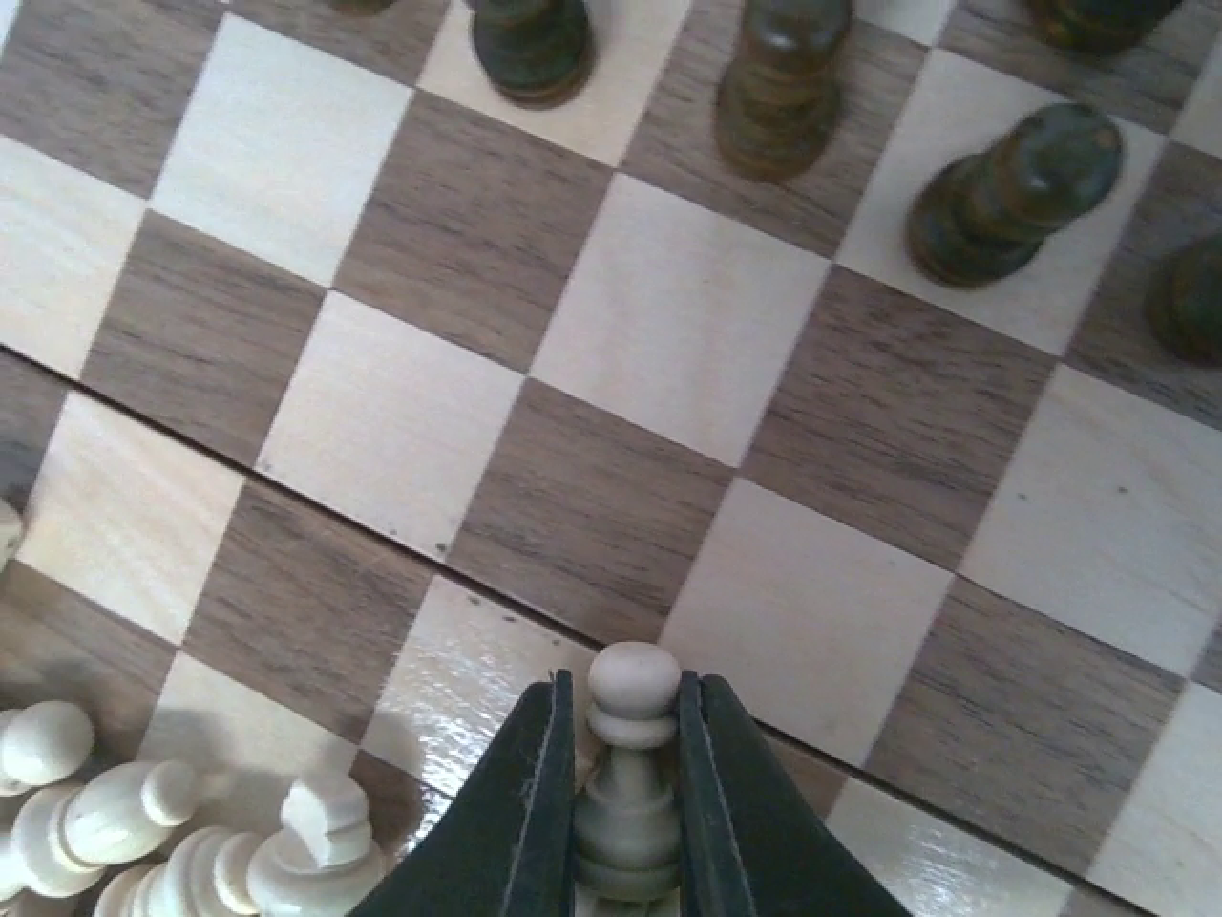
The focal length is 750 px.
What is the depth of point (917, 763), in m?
0.10
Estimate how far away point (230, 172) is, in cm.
10.5
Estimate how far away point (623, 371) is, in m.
0.10
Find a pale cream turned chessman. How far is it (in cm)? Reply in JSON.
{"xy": [316, 868], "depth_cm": 9.3}
